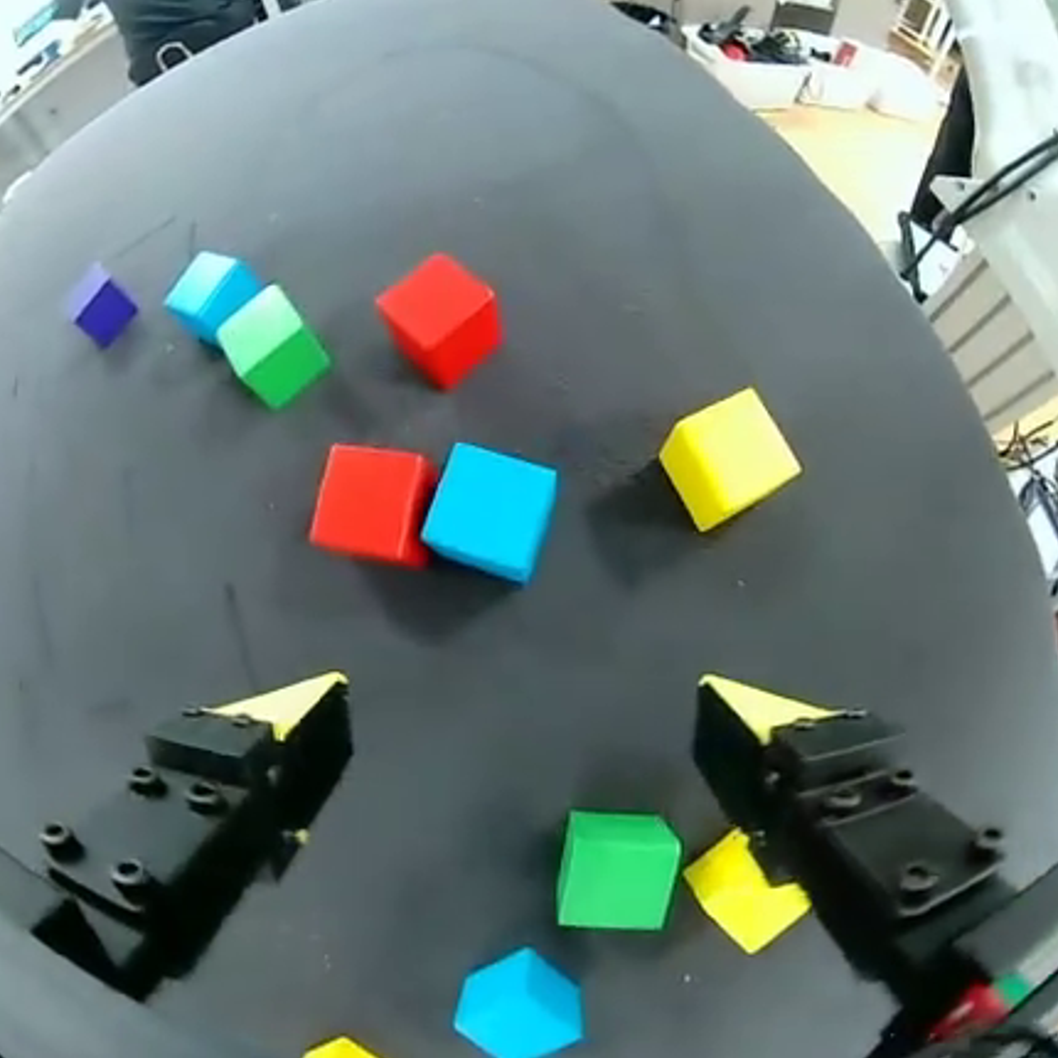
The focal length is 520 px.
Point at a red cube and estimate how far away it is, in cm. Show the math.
Position in the image: (372, 505)
Edge pixels: (366, 560), (387, 449)
Size in pixels = √((387 − 366)² + (560 − 449)²) = 113 px
Real size ≈ 3.3 cm
Depth = focal length × real size / size in pixels = 520 × 3.3 / 113 = 15.2 cm
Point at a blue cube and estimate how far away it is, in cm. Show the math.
Position in the image: (488, 510)
Edge pixels: (435, 493), (548, 530)
Size in pixels = √((548 − 435)² + (530 − 493)²) = 119 px
Real size ≈ 3.3 cm
Depth = focal length × real size / size in pixels = 520 × 3.3 / 119 = 14.4 cm
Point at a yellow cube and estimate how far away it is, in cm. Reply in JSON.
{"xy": [727, 453], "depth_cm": 14.1}
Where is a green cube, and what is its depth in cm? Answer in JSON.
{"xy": [621, 867], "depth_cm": 11.3}
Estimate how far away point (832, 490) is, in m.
0.168
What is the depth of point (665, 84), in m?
0.242
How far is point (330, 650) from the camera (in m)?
0.163
